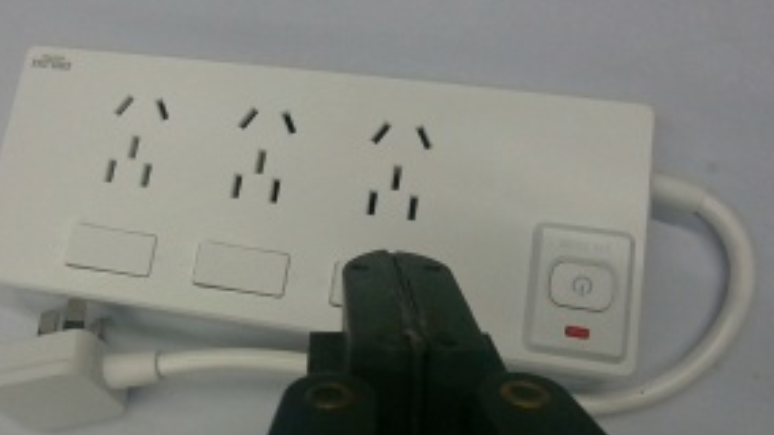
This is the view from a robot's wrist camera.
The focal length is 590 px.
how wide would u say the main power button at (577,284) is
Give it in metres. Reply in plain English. In reality, the main power button at (577,284) is 0.018 m wide.
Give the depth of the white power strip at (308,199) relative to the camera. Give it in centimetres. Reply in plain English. The camera is separated from the white power strip at (308,199) by 18.7 cm.
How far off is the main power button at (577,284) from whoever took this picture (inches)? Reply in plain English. The z-distance from the camera to the main power button at (577,284) is 6.7 in.
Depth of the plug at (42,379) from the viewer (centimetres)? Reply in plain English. From the lens, the plug at (42,379) is about 17.4 cm away.
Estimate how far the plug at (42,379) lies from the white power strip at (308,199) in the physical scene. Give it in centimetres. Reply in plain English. The vector from the white power strip at (308,199) to the plug at (42,379) has a length of 9.6 cm.
